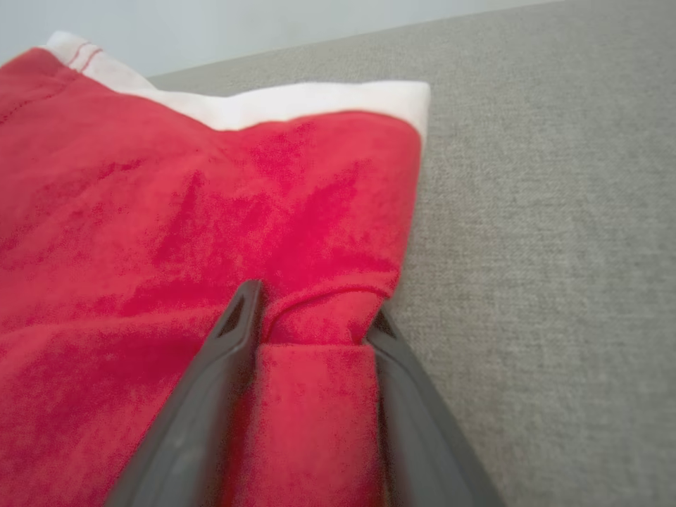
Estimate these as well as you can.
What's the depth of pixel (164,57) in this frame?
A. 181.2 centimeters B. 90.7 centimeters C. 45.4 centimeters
C

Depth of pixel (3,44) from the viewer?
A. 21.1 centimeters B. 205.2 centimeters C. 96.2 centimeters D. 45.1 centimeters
D

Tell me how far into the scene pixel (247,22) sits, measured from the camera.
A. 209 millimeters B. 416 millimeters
B

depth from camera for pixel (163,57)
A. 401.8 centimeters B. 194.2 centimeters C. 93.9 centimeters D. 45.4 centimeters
D

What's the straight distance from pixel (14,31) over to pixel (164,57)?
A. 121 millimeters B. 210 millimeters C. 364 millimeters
B

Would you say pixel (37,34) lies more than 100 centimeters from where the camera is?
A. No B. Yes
A

